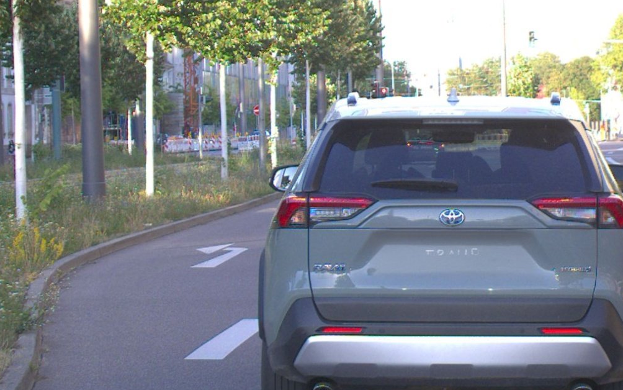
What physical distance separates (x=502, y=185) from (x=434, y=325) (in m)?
1.72

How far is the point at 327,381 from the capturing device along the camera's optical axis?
8.92 metres

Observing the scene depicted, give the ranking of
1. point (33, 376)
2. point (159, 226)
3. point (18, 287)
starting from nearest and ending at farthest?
1. point (33, 376)
2. point (18, 287)
3. point (159, 226)

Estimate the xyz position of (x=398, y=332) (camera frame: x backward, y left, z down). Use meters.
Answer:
(-8.92, -0.37, 0.57)

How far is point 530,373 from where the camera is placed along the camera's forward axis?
8.88 meters

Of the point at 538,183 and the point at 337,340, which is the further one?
the point at 538,183

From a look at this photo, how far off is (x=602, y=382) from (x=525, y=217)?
0.75 metres

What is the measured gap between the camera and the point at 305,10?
1883 inches

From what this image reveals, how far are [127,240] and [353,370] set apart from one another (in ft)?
62.7

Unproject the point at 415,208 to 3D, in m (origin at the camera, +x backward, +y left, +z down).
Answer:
(-8.92, -0.44, 0.06)

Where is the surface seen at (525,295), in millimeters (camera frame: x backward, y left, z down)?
(-8873, -895, 416)

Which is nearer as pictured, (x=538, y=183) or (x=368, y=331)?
(x=368, y=331)

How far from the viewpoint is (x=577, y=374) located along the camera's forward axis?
881 cm

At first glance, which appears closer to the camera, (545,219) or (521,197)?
(545,219)

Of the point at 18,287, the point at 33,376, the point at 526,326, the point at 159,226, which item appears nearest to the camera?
the point at 526,326

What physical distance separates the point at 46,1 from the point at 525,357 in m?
19.2

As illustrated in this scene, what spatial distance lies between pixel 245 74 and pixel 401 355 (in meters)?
38.7

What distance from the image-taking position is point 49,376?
12.6 metres

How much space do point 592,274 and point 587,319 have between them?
0.62 ft

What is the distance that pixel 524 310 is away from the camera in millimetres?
8895

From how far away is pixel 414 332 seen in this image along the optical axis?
892 centimetres

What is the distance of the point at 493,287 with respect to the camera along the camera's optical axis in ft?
29.2

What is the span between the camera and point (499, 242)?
8838 mm
